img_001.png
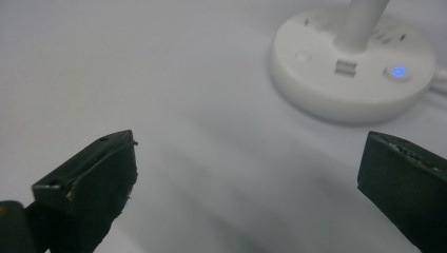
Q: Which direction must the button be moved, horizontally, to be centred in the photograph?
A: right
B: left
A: B
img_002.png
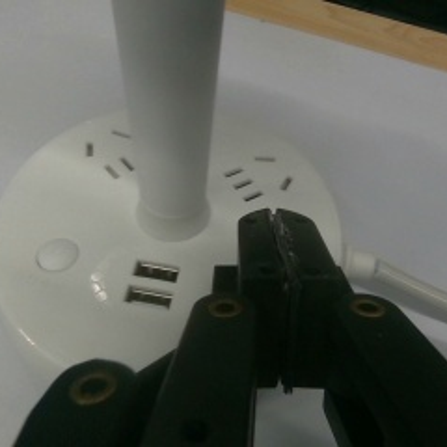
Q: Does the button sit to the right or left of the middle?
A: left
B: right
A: A
